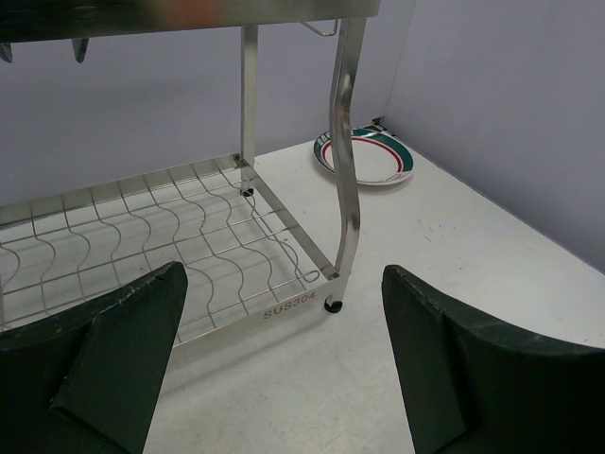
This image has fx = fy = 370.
Which of the surface at (243, 267) and the teal-rimmed plate at (367, 157) is at the greater distance from the camera? -> The teal-rimmed plate at (367, 157)
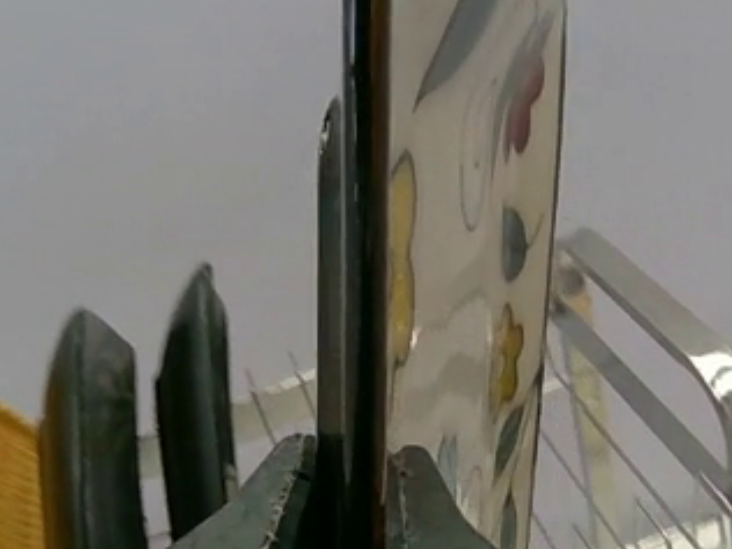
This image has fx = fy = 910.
Which of the surface at (302, 149) and the surface at (649, 313) is at the greater distance from the camera? -> The surface at (302, 149)
